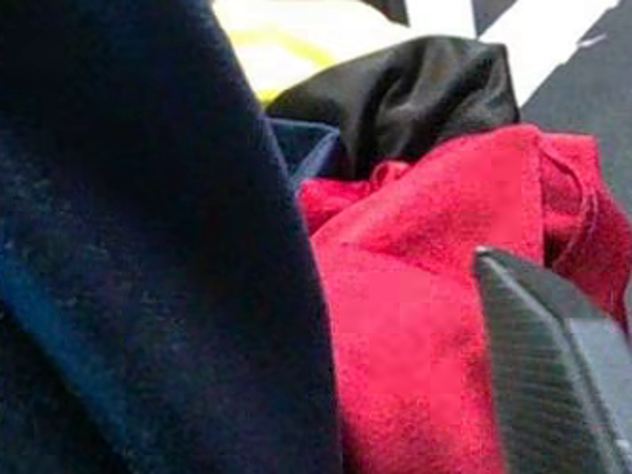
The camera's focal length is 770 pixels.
Prompt: Estimate how far the spot at pixel <613, 282> lies from the spot at pixel <412, 341> in the physical scene. No need to be exact. Write numbers in words.
Response: Nine centimetres.

Prompt: Give the depth of the spot at pixel <46, 35> relative to the camera. No need to be exact. Write numbers in words.
Response: Seven centimetres.

Prompt: hey which is further back, the spot at pixel <412, 341> or the spot at pixel <107, 339>
Response: The spot at pixel <412, 341>.

Prompt: Please compute the straight-line distance between the spot at pixel <19, 372> and the spot at pixel <389, 383>. No need to be exact. Write numbers in words.
Response: Ten centimetres.

